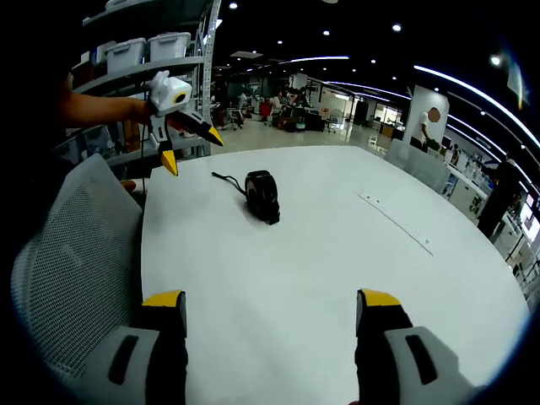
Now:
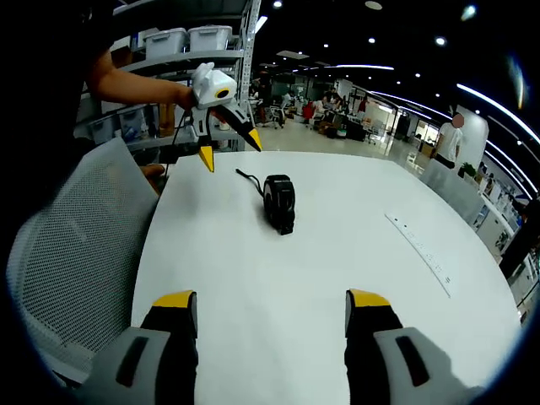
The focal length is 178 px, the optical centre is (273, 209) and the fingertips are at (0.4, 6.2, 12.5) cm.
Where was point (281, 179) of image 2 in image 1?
[262, 174]
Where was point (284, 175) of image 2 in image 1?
[264, 171]
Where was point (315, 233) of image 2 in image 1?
[299, 220]
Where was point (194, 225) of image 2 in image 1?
[185, 230]
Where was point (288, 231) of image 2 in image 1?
[276, 220]
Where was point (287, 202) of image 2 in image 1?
[271, 194]
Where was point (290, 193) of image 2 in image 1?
[273, 186]
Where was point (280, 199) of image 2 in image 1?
[264, 192]
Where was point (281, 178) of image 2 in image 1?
[262, 173]
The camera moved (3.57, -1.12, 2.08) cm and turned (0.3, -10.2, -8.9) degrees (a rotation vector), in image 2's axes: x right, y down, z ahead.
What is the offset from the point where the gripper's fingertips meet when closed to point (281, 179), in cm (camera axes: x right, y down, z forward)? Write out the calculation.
Same point in image 1: (262, 174)
Lens distortion: small
Without the rotation = (262, 174) rotated by (-0.3, 10.2, 8.9) degrees = (299, 176)
Parallax in x = 299 - 281 = 18 px
Pixels from centre = 299 - 273 = 26 px
Depth = (focal length · move right - pixels from centre · move ahead) / parallax = (178 · 3.57 - 26 · 2.08) / 18 = (635.46 - 54.08) / 18 = 581.38 / 18 = 32.3 cm
Right of the camera = (x - centre x) · depth / focal length = (281 - 273) · 32.3 / 178 = 1.5 cm
Down from the camera = (y - centre y) · depth / focal length = (179 - 209) · 32.3 / 178 = -5.4 cm
From the fingertips = (right, down, depth) - fingertips = (1.5, -5.4, 32.3) - (0.4, 6.2, 12.5) = (1.1, -11.6, 19.8) cm
Between the fingers? no
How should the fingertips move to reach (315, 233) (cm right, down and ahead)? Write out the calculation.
Same point in image 1: (299, 220)
Lens distortion: small
Without the rotation = (299, 220) rotated by (-0.3, 10.2, 8.9) degrees = (330, 228)
Parallax in x = 330 - 315 = 15 px
Pixels from centre = 330 - 273 = 57 px
Depth = (focal length · move right - pixels from centre · move ahead) / parallax = (178 · 3.57 - 57 · 2.08) / 15 = (635.46 - 118.56) / 15 = 516.9 / 15 = 34.5 cm
Right of the camera = (x - centre x) · depth / focal length = (315 - 273) · 34.5 / 178 = 8.1 cm
Down from the camera = (y - centre y) · depth / focal length = (233 - 209) · 34.5 / 178 = 4.7 cm
From the fingertips = (right, down, depth) - fingertips = (8.1, 4.7, 34.5) - (0.4, 6.2, 12.5) = (7.7, -1.5, 22.0) cm
Between the fingers? no
